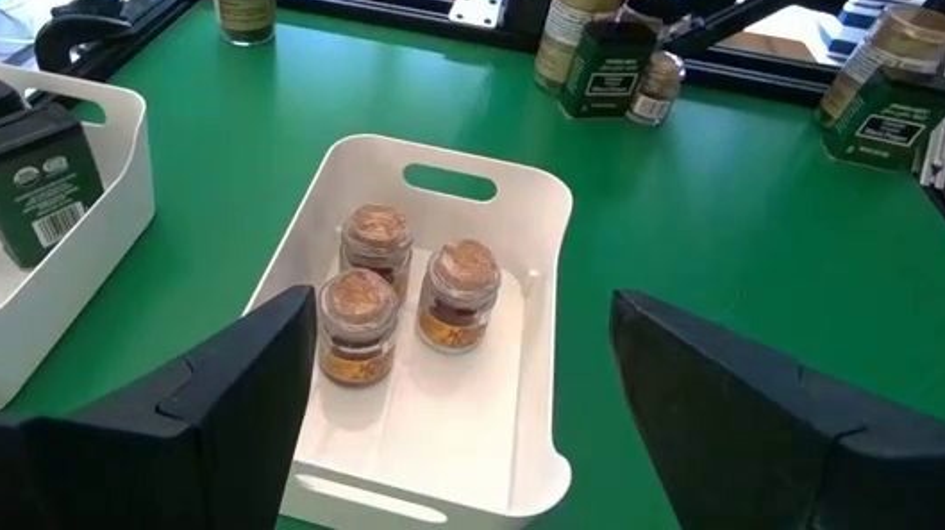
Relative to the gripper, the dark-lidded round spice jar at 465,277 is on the right.
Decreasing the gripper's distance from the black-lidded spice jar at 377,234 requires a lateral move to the left.
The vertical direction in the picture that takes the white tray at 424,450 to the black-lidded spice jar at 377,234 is up.
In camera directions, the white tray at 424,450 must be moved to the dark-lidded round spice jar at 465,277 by 2.1 cm to the right, 8.6 cm up and 0.6 cm forward.
